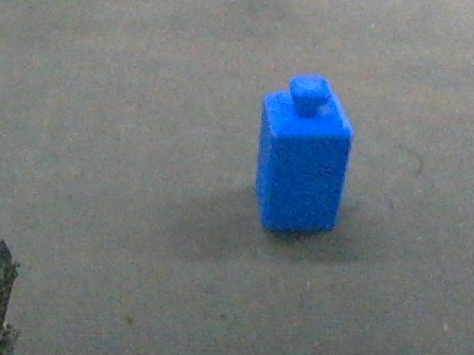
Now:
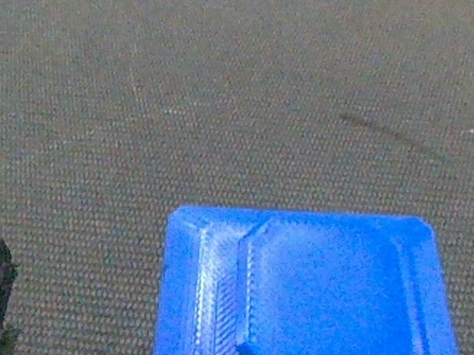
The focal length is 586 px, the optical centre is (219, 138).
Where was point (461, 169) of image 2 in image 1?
[359, 134]
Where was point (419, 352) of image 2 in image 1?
[331, 95]
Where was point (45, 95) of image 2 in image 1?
[175, 117]
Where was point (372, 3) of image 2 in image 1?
hidden
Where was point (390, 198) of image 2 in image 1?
hidden
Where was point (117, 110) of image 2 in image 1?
[209, 120]
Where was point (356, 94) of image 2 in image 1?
hidden
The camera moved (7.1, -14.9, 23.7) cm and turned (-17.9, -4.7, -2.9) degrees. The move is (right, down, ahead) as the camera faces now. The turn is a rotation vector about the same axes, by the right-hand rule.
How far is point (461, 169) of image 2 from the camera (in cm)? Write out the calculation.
Match in image 1: (359, 134)
Lens distortion: small
Corrected for the turn = (359, 134) rotated by (17.9, 4.7, 2.9) degrees = (425, -49)
Disparity in y = -49 - 169 = -218 px
Pixels from centre = -49 - 138 = -187 px
Depth = (focal length × move down - pixels from centre × move ahead) / disparity = (586 × (-14.9) - (-187) × 23.7) / (-218) = (-8731.4 - (-4431.9)) / (-218) = -4299.5 / (-218) = 19.7 cm
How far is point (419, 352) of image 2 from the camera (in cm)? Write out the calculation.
Match in image 1: (331, 95)
Lens distortion: small
Corrected for the turn = (331, 95) rotated by (17.9, 4.7, 2.9) degrees = (400, -95)
Disparity in y = -95 - 352 = -447 px
Pixels from centre = -95 - 138 = -233 px
Depth = (focal length × move down - pixels from centre × move ahead) / disparity = (586 × (-14.9) - (-233) × 23.7) / (-447) = (-8731.4 - (-5522.1)) / (-447) = -3209.3 / (-447) = 7.2 cm
